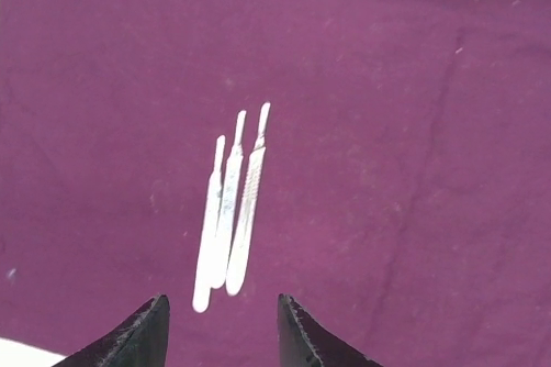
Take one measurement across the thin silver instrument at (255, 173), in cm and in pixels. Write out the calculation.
Actual span ≈ 13.7 cm
Endpoints: (231, 295), (269, 103)
Apparent span = √((269 − 231)² + (295 − 103)²) = 196 px
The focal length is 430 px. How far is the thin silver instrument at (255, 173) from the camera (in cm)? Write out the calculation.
Depth = focal length × actual span ÷ apparent span = 430 × 13.7 ÷ 196 = 30.1 cm
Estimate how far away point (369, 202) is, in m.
0.294
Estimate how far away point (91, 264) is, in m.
0.314
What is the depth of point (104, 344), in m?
0.099
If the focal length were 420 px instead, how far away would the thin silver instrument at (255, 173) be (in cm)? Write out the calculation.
Depth = focal length × actual span ÷ apparent span = 420 × 13.7 ÷ 196 = 29.4 cm
